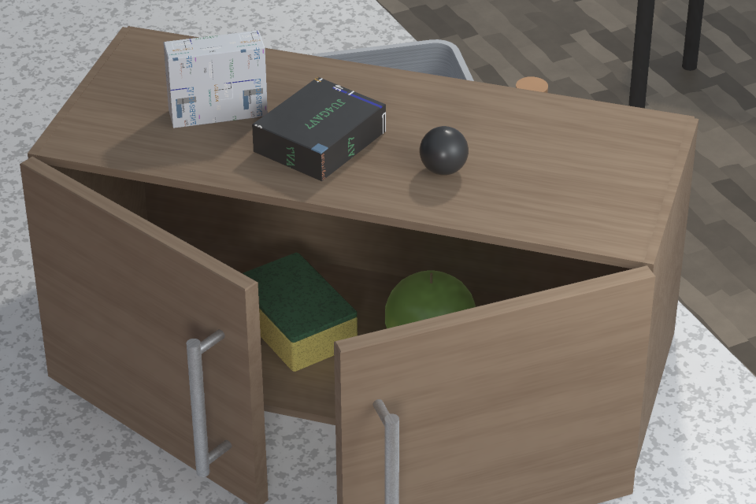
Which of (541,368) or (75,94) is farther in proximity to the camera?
(75,94)

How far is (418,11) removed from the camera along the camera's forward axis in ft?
13.176

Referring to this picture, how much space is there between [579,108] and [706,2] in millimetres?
2379

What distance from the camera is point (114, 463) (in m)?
1.736

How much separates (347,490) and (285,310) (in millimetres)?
284

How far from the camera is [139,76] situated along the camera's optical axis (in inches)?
70.03

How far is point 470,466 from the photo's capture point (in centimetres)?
161.0

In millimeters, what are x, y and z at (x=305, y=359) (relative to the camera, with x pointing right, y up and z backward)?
(-65, -95, -1812)

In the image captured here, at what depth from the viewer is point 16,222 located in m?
2.004

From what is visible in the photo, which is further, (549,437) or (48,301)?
(48,301)

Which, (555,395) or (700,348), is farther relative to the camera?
(700,348)

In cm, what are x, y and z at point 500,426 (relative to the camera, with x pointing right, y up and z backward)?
(9.6, -13.6, -159.5)

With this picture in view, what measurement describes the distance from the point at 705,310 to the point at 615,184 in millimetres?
1675

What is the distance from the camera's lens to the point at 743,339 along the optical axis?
10.596 ft

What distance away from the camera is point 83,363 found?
5.794 ft

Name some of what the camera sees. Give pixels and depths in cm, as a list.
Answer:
- box (216, 79): 169.5 cm

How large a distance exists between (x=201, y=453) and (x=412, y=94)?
36.2 cm

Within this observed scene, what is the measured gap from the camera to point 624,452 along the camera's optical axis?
1667 millimetres
